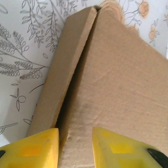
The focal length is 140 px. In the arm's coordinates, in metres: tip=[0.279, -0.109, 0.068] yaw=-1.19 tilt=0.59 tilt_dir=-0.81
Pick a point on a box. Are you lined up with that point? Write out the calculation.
Box: at (123, 86)
Spot straight below the gripper: (74, 132)
Error right in the picture ≈ 0.050 m
Error up in the picture ≈ 0.024 m
Picture right, in the arm's axes = (cos(yaw), sin(yaw)) = (cos(-1.19), sin(-1.19)) = (0.372, -0.928)
Picture up, in the arm's axes = (-sin(yaw), cos(yaw)) = (0.928, 0.372)
Move = error right * picture right + error up * picture up = 0.050 * (0.372, -0.928) + 0.024 * (0.928, 0.372) = (0.041, -0.037) m
Goal = tip + move = (0.279, -0.109) + (0.041, -0.037) = (0.320, -0.146) m
Length of the move = sqrt(0.041^2 + (-0.037)^2) = 0.055 m
Lined up (within 0.02 m)? 0.055 >= 0.02, so no
